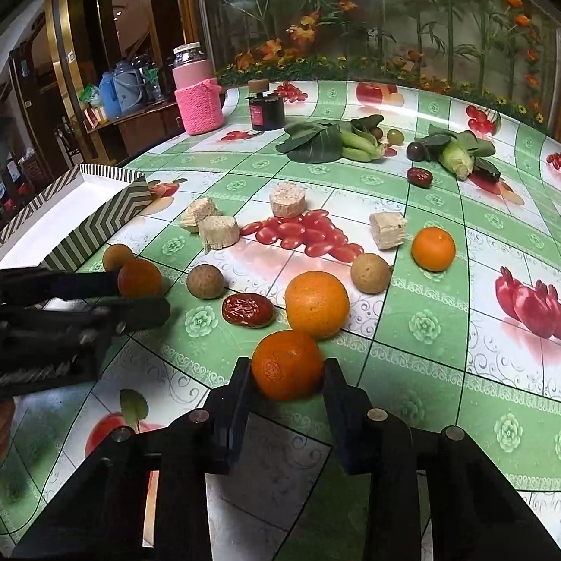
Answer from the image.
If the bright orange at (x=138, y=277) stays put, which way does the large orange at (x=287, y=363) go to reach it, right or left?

left

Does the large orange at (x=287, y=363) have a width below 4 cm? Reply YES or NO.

YES

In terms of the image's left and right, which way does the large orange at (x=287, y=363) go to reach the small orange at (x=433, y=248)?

right

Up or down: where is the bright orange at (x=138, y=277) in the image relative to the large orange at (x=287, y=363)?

up

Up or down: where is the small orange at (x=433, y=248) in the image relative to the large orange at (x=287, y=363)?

up

